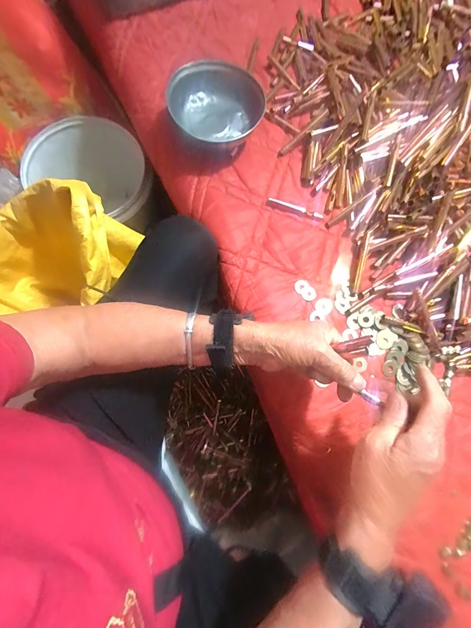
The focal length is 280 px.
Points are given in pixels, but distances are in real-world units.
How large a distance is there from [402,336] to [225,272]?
26.8cm

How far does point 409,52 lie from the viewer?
0.505 m

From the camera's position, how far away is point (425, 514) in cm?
35.8

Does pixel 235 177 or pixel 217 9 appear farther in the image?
pixel 217 9

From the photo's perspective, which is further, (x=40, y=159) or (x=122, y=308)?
(x=40, y=159)

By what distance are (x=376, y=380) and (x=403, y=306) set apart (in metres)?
0.121

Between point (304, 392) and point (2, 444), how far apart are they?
0.310 metres

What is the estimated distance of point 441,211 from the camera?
401 mm

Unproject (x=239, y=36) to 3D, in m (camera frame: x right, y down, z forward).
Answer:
(0.008, -0.508, 0.523)

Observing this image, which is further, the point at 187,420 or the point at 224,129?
the point at 187,420

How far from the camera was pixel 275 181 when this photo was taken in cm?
45.2

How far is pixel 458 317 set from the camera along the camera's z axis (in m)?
0.391

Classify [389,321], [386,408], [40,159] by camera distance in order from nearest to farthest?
[386,408] < [389,321] < [40,159]

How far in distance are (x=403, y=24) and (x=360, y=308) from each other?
1.824ft

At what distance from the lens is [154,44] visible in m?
0.515

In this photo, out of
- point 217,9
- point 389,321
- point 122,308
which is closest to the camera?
point 122,308

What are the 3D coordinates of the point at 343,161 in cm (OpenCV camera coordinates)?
(16.8, -23.8, 44.4)

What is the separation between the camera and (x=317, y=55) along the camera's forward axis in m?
0.501

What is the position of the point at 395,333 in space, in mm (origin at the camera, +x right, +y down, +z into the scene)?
(228, 28, 406)

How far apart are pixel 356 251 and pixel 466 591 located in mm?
447

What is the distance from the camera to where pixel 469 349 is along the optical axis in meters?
0.408

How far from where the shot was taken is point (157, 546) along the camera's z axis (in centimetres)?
31.0

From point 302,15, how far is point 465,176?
0.439 m
